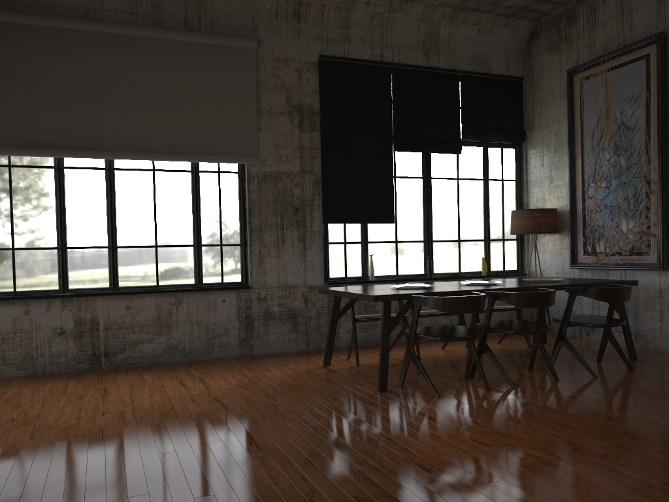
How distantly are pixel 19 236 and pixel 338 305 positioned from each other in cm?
411

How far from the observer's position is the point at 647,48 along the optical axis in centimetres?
778

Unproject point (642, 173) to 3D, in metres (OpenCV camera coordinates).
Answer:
(4.21, -1.31, 7.91)

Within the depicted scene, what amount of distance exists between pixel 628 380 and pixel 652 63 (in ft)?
14.3

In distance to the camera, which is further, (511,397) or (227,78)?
(227,78)

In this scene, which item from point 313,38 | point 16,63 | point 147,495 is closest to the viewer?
point 147,495

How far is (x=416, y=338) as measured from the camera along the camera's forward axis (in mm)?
5968

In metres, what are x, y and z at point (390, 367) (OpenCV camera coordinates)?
(0.70, 1.22, 7.24)

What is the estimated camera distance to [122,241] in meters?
7.75

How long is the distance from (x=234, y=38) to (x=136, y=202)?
264 cm

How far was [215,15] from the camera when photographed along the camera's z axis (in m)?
8.06

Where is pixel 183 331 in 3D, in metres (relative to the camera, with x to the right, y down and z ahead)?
(-2.08, 0.84, 7.97)

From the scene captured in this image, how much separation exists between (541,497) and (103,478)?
9.01 ft

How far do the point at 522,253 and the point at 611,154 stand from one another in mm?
2413

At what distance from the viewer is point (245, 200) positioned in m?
8.34

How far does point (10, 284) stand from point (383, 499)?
235 inches

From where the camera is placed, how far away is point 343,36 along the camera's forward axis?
879cm

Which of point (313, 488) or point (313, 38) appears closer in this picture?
point (313, 488)

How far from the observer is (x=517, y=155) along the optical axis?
10.1 metres

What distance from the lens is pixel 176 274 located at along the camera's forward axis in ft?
26.3

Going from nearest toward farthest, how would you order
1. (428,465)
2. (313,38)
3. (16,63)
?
(428,465)
(16,63)
(313,38)

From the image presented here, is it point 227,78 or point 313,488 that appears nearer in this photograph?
point 313,488

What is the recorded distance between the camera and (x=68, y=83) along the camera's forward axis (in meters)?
7.36
